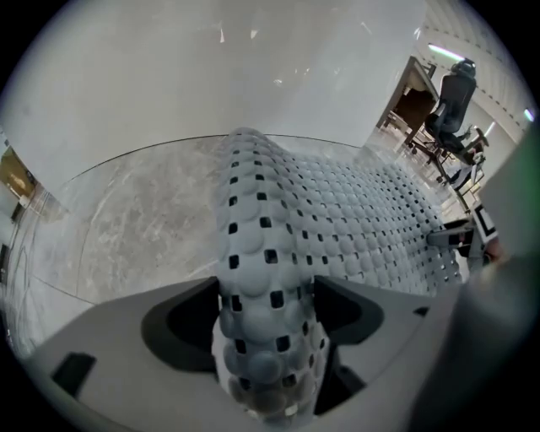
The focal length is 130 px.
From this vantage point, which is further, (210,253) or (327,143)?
(327,143)

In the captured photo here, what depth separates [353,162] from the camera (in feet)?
0.924

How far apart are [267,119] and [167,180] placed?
0.802 feet

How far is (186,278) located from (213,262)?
0.034 m

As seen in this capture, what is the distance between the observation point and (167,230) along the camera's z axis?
140mm

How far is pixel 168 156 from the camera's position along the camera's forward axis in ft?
0.689

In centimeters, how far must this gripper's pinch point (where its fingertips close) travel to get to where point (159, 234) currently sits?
15.4

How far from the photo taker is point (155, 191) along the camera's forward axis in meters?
0.165

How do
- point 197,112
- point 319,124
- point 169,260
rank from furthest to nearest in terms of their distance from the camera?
point 319,124 → point 197,112 → point 169,260

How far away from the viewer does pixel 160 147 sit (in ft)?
0.737

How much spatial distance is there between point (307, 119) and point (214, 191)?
0.279 m

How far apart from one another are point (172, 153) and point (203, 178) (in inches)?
4.89

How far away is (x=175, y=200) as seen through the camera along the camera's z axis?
0.163 meters

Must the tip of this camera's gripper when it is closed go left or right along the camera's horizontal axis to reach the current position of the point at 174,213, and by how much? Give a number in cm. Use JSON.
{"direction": "left", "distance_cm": 13.7}

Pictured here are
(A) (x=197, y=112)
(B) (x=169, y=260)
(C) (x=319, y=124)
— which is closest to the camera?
(B) (x=169, y=260)

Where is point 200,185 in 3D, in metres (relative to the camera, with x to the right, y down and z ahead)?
(-0.105, -0.048, 0.182)

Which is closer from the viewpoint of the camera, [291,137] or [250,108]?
[250,108]

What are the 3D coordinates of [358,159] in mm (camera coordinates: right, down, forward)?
(253, -157, 296)

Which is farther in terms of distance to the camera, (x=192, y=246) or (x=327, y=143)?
(x=327, y=143)

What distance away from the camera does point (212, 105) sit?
200mm

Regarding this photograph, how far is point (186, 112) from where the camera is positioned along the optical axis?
196mm

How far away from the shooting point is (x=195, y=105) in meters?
0.191

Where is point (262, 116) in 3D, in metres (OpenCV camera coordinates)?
(-0.011, -0.224, 0.243)

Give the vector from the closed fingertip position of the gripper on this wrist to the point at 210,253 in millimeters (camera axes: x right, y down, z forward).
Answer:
(-73, -10, 25)

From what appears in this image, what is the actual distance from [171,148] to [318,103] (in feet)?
1.148
